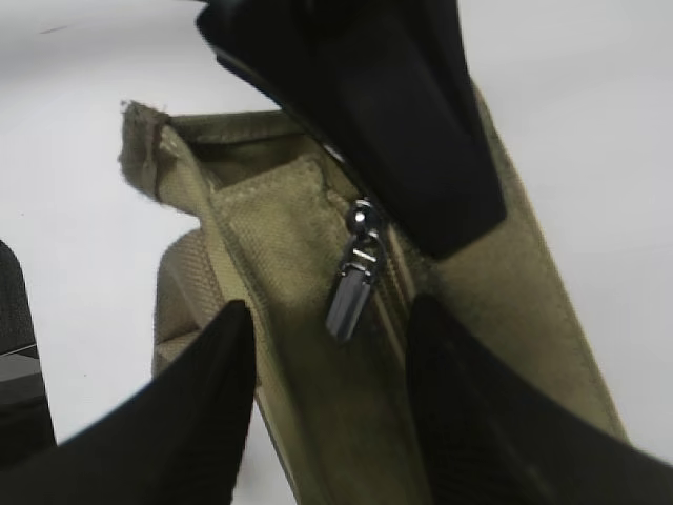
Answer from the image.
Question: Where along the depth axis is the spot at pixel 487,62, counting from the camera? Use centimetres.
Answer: 37.5 cm

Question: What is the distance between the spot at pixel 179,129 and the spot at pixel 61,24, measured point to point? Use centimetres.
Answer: 34.7 cm

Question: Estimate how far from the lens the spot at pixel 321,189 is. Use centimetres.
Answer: 14.3 cm

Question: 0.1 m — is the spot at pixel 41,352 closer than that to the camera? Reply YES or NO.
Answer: NO

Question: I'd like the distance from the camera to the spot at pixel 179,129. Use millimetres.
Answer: 148 mm

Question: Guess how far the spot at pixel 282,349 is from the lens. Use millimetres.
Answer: 135 mm

